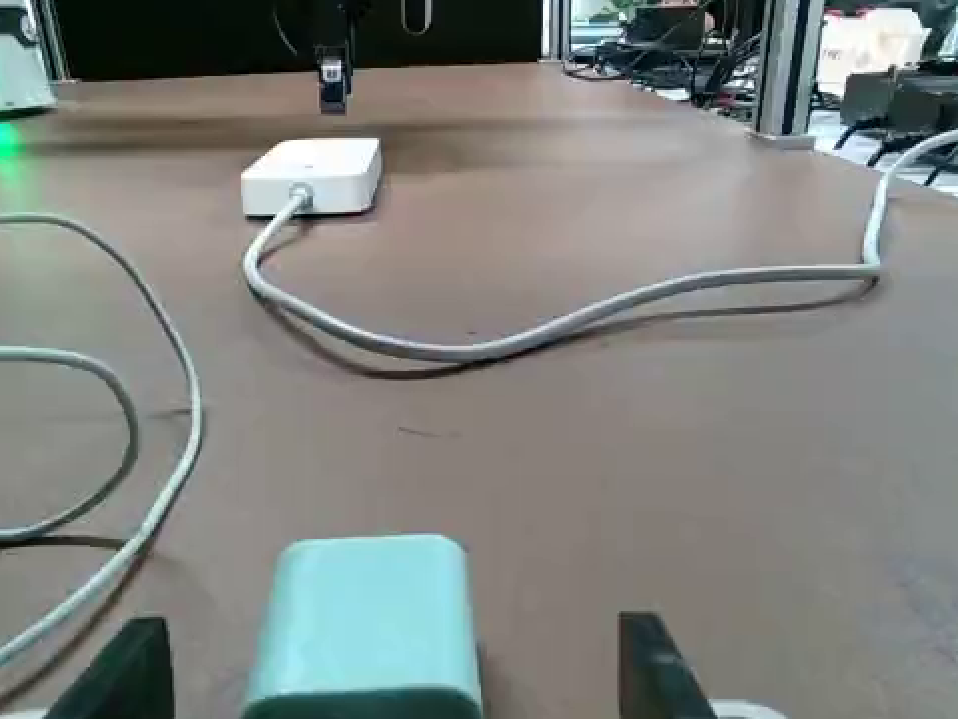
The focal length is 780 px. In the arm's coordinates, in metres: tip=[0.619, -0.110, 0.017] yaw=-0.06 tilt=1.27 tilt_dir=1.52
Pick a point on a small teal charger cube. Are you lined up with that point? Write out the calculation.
Small teal charger cube: pixel (362, 654)
Spot straight below the gripper: (401, 621)
Offset right in the image ≈ -0.006 m
Offset up in the image ≈ -0.017 m
Image right, in the arm's axes = (cos(yaw), sin(yaw)) = (cos(-0.06), sin(-0.06)) = (0.998, -0.060)
Image up, in the arm's axes = (-sin(yaw), cos(yaw)) = (0.060, 0.998)
Move = offset right · image right + offset up · image up = -0.006 · (0.998, -0.060) + (-0.017) · (0.060, 0.998) = (-0.007, -0.017) m
Goal = tip + move = (0.619, -0.110) + (-0.007, -0.017) = (0.612, -0.127) m
Length of the move = √((-0.007)² + (-0.017)²) = 0.018 m
Lined up (within 0.02 m)? 0.018 < 0.02, so yes
